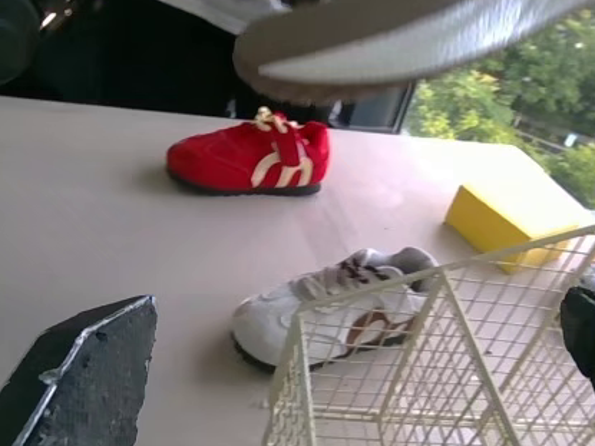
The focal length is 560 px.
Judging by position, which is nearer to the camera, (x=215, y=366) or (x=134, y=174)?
(x=215, y=366)

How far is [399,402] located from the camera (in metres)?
0.332

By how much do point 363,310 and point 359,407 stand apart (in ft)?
0.202

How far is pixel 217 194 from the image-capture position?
53.5 centimetres

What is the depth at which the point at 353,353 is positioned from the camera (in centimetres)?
38.7

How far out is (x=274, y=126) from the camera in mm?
551

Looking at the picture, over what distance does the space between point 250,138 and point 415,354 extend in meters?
0.301

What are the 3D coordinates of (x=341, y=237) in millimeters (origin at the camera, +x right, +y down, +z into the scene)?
(41, 14, 518)

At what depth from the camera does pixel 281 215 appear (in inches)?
20.78

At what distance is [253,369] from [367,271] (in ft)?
0.326

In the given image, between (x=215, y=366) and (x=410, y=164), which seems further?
(x=410, y=164)

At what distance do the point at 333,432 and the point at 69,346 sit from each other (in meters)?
0.285

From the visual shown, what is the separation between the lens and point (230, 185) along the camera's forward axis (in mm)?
528

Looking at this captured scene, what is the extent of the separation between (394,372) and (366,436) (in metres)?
0.054

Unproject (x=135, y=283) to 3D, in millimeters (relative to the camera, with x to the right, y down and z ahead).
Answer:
(-117, 44, 409)

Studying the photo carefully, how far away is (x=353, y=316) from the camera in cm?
36.1

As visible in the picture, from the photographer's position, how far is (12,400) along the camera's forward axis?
64 mm

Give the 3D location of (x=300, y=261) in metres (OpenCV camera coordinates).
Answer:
(0.003, 0.033, 0.475)

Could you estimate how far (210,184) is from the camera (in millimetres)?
525

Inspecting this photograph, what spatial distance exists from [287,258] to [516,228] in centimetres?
22.3
